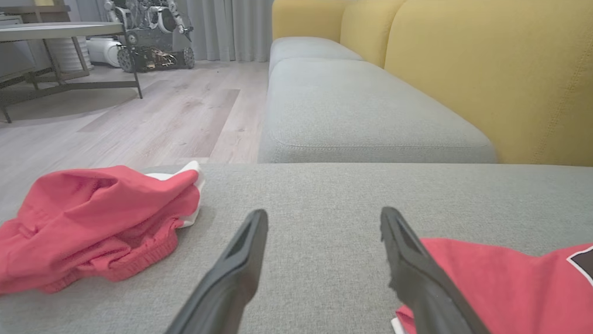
The camera sees the spot at pixel (398, 111) at a depth of 0.7 meters.
Relative to the camera, the yellow-backed sofa near (503, 68) sits at a depth of 0.7 meters.
From the viewpoint of this photo, the round table near (41, 30) is 1.6 meters away.
As for the spot at pixel (451, 139) and the spot at pixel (260, 60), the farther away is the spot at pixel (260, 60).
Along the camera's viewing axis, the spot at pixel (172, 134) is 1.5 meters out.
The straight-line distance between the round table near (41, 30) and the yellow-backed sofa near (503, 68) is 2.1 meters.
The distance between the camera and the spot at pixel (129, 3) comes out to 3.2 meters.
Between the spot at pixel (442, 204) and the spot at pixel (129, 3), the distance is 3.8 meters.
